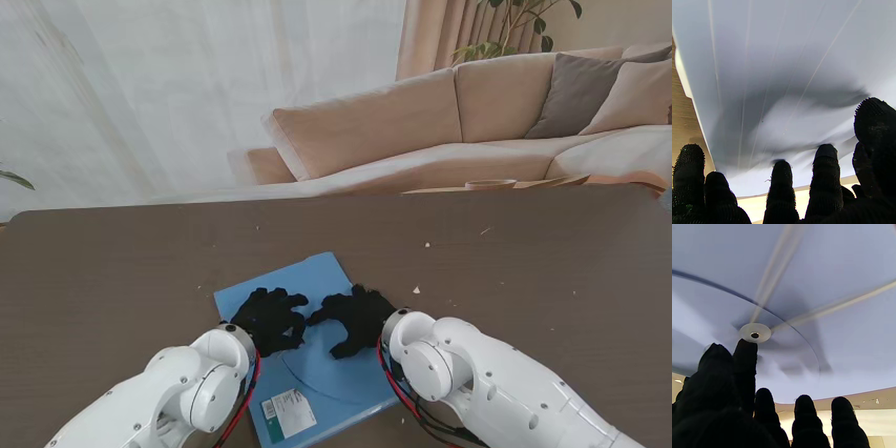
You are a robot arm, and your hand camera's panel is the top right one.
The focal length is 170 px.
- please estimate depth for the blue paper at 795,46
- 0.072 m.
- From where this photo was taken, how far away is the spot at pixel 807,20?
- 0.064 m.
- What distance is the spot at pixel 881,83 from the camera at?
- 0.102 m.
- Which is farther from the spot the photo was taken from, the spot at pixel 748,140 or the spot at pixel 737,42?
- The spot at pixel 748,140.
- What's the range from the camera to the spot at pixel 781,21?
- 0.062 m.
- In this image, is the spot at pixel 762,52 over 0.04 m away from the camera? Reply YES or NO.
- YES.
- Would the spot at pixel 891,112 be more than 0.04 m from the camera in this shot? Reply YES or NO.
- YES.
